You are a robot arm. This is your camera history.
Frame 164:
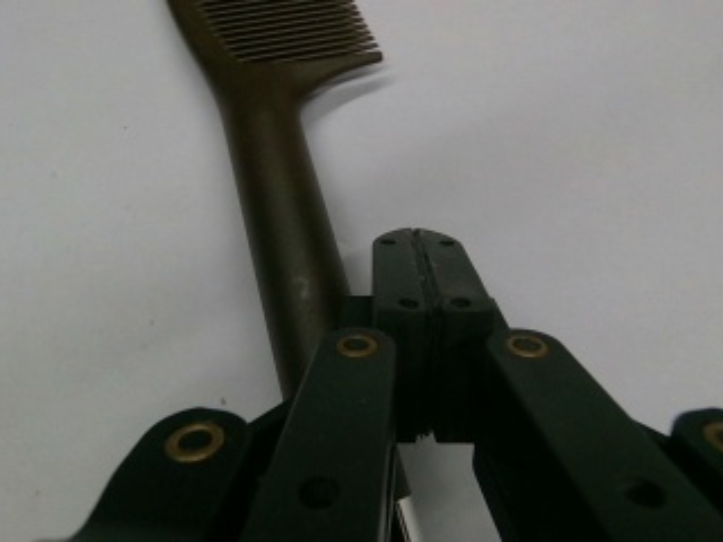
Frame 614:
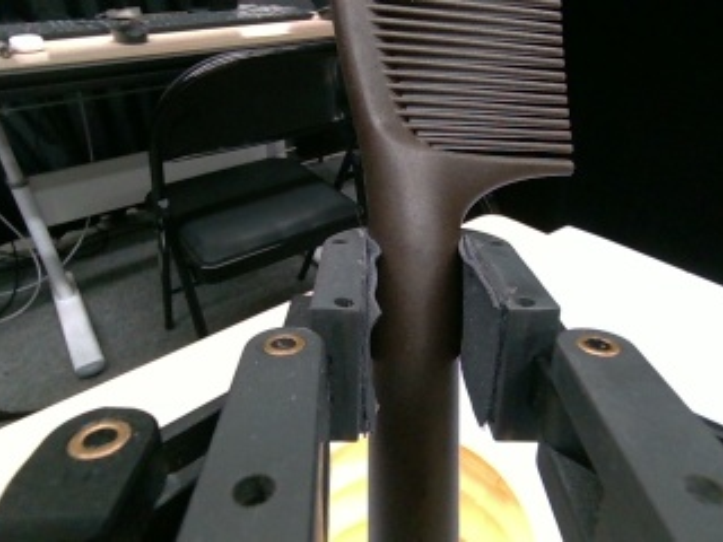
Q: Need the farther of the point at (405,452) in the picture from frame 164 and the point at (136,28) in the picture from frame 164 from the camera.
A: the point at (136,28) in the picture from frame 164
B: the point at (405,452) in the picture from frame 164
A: A: the point at (136,28) in the picture from frame 164
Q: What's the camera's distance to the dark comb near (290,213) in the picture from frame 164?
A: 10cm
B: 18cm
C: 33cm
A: A: 10cm
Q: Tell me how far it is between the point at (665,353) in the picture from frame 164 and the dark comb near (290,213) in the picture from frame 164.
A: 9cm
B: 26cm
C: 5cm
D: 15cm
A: A: 9cm
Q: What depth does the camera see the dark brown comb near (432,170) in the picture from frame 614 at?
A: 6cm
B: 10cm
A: B: 10cm
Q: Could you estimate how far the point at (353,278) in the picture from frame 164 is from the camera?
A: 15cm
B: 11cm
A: B: 11cm
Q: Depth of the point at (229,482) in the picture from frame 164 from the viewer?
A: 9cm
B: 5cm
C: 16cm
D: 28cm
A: B: 5cm
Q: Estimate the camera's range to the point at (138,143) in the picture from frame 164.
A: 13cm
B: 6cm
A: A: 13cm
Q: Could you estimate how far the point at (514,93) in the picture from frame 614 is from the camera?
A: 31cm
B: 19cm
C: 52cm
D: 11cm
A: D: 11cm
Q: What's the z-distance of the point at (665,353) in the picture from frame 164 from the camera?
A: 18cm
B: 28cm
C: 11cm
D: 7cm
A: C: 11cm
